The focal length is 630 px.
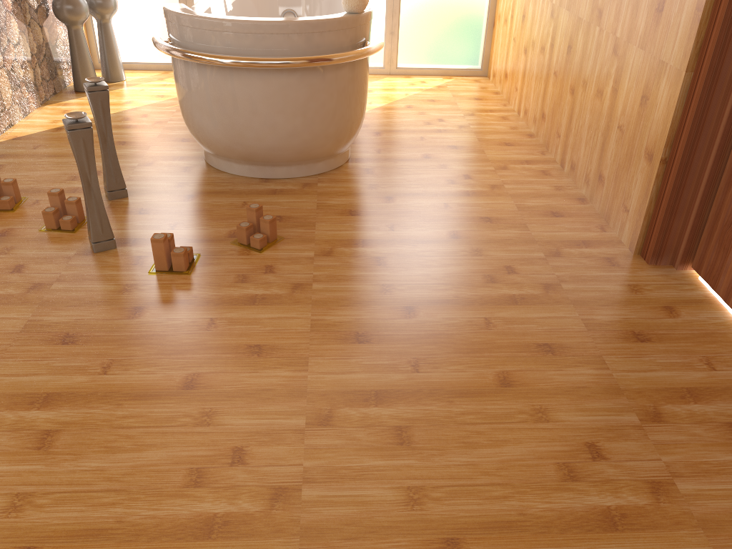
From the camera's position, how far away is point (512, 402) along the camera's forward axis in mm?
1630

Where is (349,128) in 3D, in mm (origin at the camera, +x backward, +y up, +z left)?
(-2766, 638, 73)

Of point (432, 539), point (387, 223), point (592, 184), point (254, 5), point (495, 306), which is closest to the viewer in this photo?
point (432, 539)

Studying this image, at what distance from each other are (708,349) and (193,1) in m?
3.77

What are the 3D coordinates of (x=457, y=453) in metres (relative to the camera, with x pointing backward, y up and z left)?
(-1.48, -0.42, -0.21)

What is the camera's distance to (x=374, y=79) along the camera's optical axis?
4.36 metres

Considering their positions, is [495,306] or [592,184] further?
[592,184]

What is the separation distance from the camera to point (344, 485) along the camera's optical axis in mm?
1388

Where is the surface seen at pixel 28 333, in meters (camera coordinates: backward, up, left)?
(-1.82, -0.17, 0.97)

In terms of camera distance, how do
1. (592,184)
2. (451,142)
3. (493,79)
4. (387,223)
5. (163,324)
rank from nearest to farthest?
(163,324)
(387,223)
(592,184)
(451,142)
(493,79)

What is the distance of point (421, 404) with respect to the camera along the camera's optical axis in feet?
5.29

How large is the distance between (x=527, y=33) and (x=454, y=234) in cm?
178

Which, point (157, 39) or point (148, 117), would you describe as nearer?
point (157, 39)

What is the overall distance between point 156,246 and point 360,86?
116 centimetres

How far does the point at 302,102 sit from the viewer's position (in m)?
2.54

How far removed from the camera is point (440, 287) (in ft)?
6.86

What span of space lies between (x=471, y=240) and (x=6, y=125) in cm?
245

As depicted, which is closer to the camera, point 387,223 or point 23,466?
point 23,466

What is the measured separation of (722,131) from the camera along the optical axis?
198 cm

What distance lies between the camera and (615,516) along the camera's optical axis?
1340 mm

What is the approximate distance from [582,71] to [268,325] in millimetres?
1869

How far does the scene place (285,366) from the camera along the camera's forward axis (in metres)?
1.73

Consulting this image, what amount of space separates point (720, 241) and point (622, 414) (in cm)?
81
